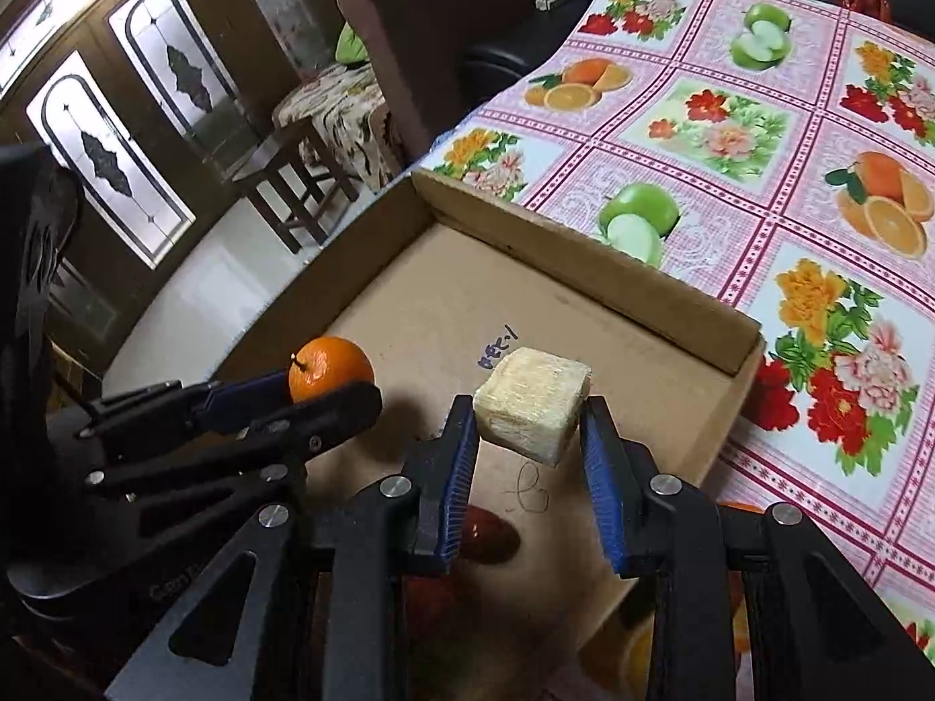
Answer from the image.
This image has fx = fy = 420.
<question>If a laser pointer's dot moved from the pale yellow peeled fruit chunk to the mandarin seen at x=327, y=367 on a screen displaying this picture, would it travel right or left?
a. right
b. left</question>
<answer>b</answer>
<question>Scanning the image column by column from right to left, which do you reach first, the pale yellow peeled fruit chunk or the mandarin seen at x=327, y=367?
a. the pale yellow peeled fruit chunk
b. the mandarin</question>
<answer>a</answer>
